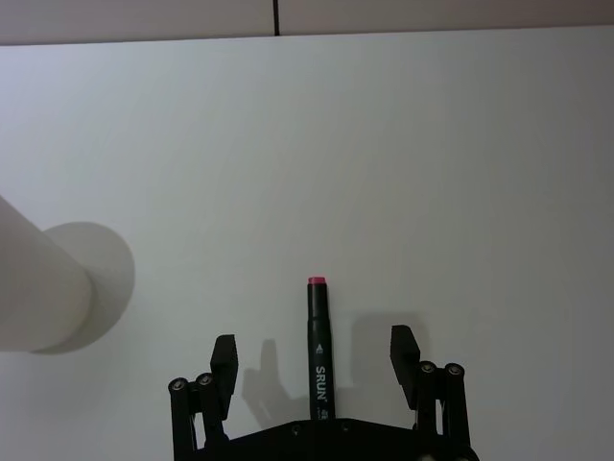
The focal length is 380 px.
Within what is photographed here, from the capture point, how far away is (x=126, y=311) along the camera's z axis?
0.265 m

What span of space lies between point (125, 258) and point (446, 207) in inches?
10.02

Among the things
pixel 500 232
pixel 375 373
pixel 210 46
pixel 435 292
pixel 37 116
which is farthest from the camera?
pixel 210 46

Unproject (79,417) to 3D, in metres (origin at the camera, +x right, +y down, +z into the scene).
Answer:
(-0.143, 0.119, 0.238)

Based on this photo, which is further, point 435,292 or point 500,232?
point 500,232

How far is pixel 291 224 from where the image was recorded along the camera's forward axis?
11.68 inches

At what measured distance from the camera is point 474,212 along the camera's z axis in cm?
30.9

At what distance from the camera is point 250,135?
32.7cm

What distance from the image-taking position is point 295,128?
1.092 feet

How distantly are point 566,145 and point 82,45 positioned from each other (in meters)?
0.460

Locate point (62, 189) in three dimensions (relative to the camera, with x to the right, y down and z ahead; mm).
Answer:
(-193, -33, 300)

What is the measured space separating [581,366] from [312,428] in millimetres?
251

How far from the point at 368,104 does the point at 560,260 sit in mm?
207

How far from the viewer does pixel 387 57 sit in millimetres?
368

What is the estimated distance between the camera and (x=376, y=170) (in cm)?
32.0

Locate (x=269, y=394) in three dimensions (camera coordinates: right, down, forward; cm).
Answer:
(-2.3, 10.8, 24.9)

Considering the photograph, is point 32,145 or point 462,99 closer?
point 32,145

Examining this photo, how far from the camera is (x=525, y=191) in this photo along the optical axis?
318mm

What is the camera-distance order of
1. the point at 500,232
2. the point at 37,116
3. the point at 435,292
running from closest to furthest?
the point at 435,292
the point at 500,232
the point at 37,116

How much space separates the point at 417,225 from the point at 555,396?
0.496ft

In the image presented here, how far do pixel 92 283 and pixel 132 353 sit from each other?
0.198ft

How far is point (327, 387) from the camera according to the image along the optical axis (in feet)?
0.767

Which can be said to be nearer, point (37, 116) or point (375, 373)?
point (375, 373)
